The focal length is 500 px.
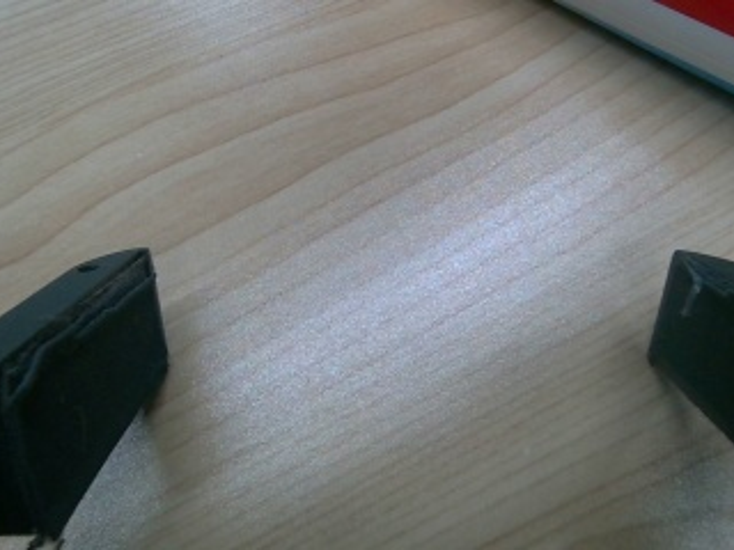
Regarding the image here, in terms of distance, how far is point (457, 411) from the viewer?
96 millimetres

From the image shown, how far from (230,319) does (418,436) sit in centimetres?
4.4

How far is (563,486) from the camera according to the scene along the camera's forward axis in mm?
91

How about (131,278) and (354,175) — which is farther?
(354,175)

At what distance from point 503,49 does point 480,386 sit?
0.089m

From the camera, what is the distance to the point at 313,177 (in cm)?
11.5

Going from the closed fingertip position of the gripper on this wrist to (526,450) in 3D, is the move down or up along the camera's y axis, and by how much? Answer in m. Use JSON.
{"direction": "down", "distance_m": 0.031}

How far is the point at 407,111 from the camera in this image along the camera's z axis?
0.122 metres

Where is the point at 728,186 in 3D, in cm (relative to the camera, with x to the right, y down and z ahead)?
(8.5, -2.1, 11.4)

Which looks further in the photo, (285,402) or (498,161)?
(498,161)

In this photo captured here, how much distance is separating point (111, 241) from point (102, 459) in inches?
2.24

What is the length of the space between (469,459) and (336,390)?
2.8 centimetres

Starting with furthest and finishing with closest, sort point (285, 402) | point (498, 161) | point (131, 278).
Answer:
point (498, 161) > point (285, 402) > point (131, 278)

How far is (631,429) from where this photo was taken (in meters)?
0.094

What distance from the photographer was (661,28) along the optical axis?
4.51 inches

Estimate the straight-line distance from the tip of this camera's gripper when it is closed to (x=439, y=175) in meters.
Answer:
0.026

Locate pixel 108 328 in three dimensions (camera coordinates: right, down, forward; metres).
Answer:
(-0.035, 0.007, 0.067)

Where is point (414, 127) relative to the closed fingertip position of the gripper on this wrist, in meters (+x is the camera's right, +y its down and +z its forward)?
(-0.001, -0.038, 0.009)

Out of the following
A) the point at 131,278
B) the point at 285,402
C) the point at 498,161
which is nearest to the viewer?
the point at 131,278

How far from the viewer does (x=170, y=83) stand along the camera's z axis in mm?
125

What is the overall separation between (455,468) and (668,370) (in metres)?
0.044

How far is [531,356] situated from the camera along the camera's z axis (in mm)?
100

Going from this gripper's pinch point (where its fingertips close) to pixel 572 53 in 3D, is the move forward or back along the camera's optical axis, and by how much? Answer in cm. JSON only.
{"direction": "forward", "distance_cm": 1.8}

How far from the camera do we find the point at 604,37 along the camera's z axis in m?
0.131

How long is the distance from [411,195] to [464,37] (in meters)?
0.051

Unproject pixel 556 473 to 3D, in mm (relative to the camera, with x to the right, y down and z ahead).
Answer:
(35, 37, 91)
